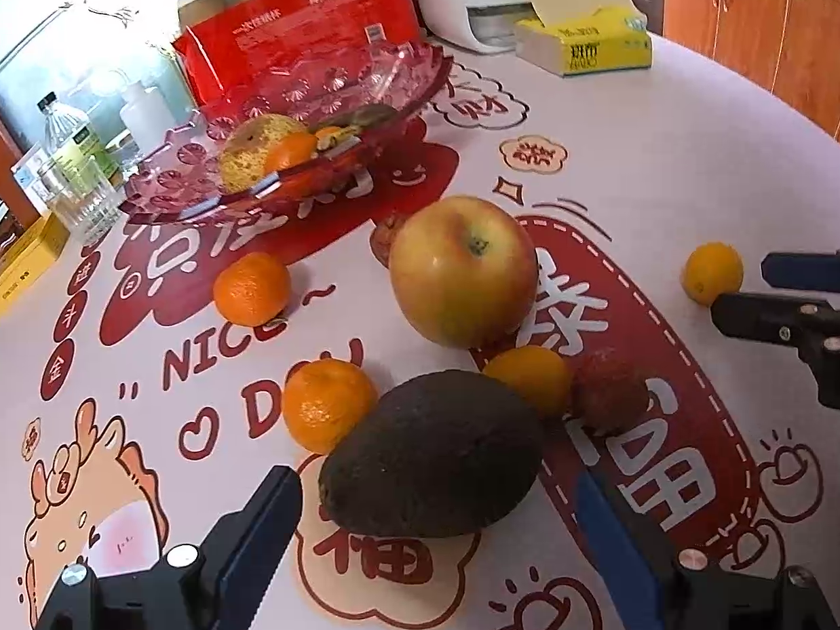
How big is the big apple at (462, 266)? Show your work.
Actual span ≈ 6.3 cm
Edge pixels: (431, 204), (498, 338)
Span in the image = sqrt((498 - 431)^2 + (338 - 204)^2) = 150 px
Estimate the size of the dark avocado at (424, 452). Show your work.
Actual span ≈ 7.0 cm
Edge pixels: (333, 450), (541, 456)
Span in the image = sqrt((541 - 333)^2 + (456 - 450)^2) = 208 px
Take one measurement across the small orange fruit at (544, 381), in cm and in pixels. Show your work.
Actual span ≈ 3.1 cm
Edge pixels: (504, 352), (568, 399)
Span in the image = sqrt((568 - 504)^2 + (399 - 352)^2) = 79 px
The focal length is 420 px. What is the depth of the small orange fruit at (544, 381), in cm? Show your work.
Distance = focal length * actual span / span in the image = 420 * 3.1 / 79 = 16.5 cm
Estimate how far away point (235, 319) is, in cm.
20.6
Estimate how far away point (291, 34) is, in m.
0.33
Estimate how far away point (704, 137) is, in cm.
26.7
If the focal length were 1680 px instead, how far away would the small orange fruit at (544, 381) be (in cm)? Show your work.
Distance = focal length * actual span / span in the image = 1680 * 3.1 / 79 = 65.9 cm
